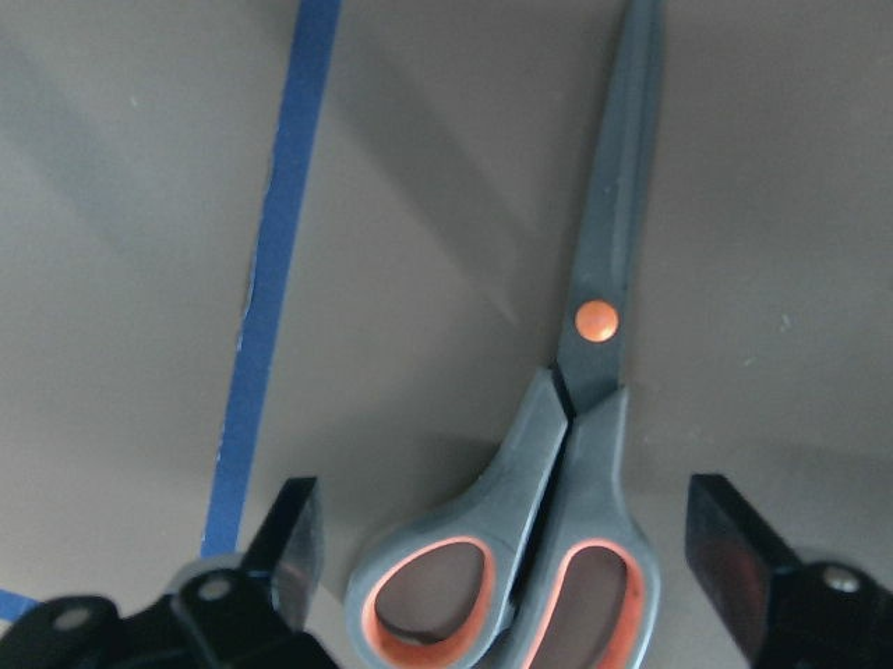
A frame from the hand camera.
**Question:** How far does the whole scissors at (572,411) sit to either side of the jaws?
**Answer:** right: 1.7 centimetres

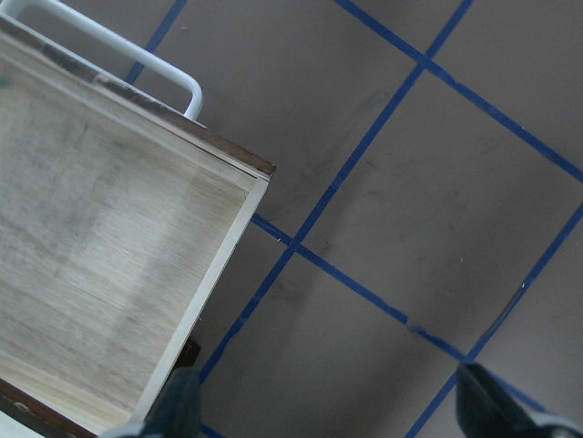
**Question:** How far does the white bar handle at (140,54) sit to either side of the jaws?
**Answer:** left: 13.1 centimetres

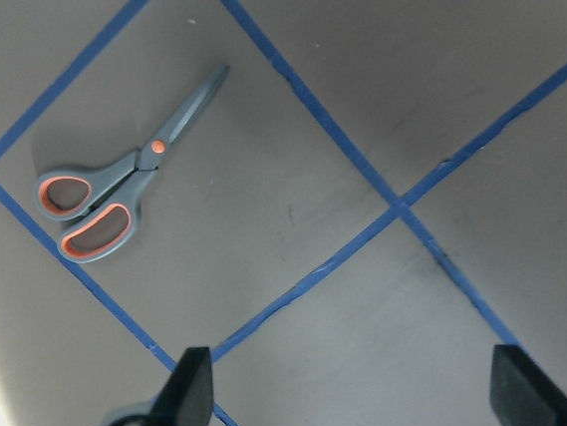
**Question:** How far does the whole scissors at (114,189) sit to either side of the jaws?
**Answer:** left: 17.7 centimetres

